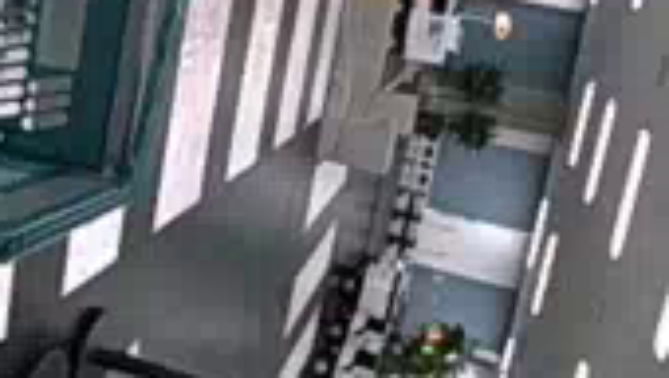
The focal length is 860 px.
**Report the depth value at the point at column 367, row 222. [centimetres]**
1223.2 centimetres

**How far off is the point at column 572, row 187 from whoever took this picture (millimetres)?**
12201 millimetres

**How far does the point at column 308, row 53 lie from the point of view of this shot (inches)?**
215.3 inches

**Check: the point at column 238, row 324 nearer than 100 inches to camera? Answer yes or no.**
no

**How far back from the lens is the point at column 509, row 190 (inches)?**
572.5 inches

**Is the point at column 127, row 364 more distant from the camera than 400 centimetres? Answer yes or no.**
no

